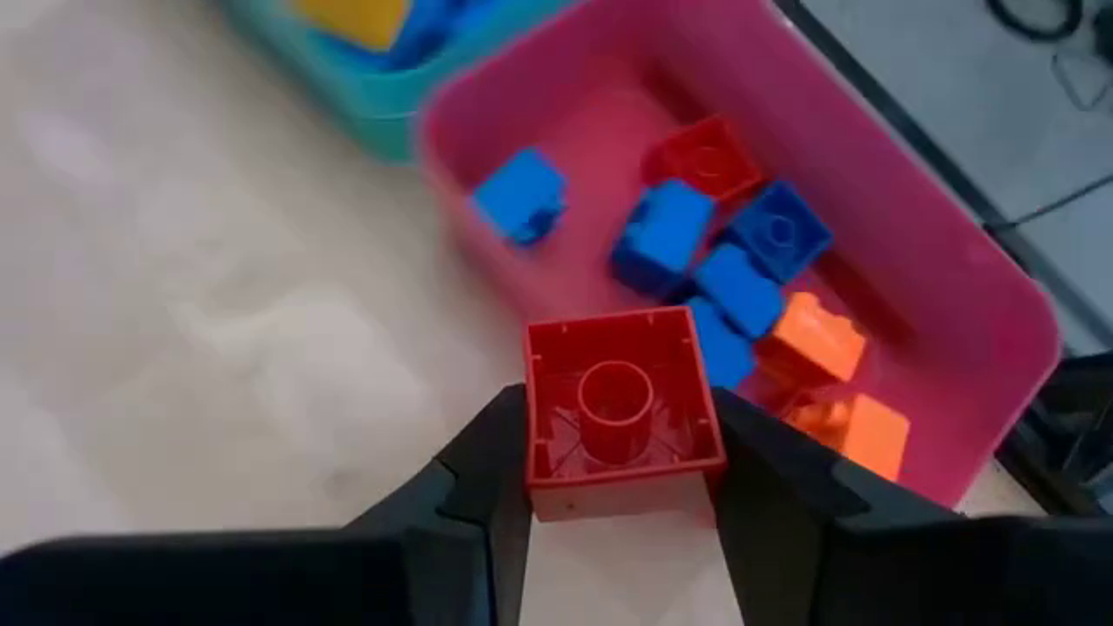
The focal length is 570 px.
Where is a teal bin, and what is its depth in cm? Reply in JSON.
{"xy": [376, 98], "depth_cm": 17.7}
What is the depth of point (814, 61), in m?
0.183
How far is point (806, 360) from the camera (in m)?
0.191
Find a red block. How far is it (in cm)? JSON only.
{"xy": [628, 454], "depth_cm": 9.2}
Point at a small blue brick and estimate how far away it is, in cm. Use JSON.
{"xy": [748, 298], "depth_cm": 19.7}
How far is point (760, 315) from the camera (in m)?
0.196
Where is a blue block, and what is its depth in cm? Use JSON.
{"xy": [519, 197], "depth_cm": 18.7}
